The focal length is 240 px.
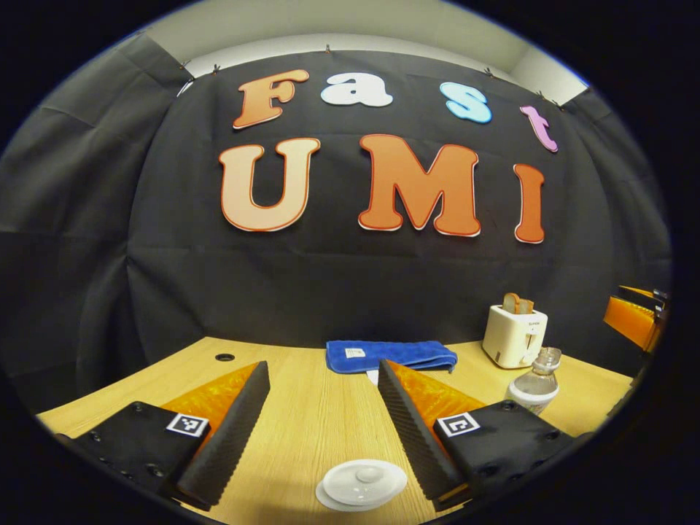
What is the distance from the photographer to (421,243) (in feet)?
2.034

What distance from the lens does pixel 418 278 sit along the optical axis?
0.632m

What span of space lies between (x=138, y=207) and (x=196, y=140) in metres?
0.326

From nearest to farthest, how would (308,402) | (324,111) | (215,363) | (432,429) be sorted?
(432,429) < (308,402) < (215,363) < (324,111)

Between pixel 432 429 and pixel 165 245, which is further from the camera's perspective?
pixel 165 245

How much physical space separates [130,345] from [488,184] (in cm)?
130.4

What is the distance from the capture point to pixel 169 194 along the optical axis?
0.560m

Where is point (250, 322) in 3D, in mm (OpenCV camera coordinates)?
(-312, 218, 670)

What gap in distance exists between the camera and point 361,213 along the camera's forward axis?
62.2cm

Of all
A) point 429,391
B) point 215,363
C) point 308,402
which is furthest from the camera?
point 215,363

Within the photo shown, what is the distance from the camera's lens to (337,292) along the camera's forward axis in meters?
0.652

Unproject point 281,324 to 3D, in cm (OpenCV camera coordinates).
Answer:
(-20.8, 21.5, 67.0)

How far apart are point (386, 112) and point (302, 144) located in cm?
29.9

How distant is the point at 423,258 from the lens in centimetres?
62.4

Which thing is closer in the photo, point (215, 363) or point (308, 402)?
point (308, 402)

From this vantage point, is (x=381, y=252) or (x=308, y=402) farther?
(x=381, y=252)

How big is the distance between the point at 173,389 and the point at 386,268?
2.072 feet

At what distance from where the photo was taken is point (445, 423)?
0.066 meters

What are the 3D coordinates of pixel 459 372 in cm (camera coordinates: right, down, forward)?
(29.1, 31.5, 49.3)

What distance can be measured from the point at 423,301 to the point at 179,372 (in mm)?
686

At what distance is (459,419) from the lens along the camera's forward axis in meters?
0.066

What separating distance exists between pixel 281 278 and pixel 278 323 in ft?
0.530

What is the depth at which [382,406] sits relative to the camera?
1.252 ft
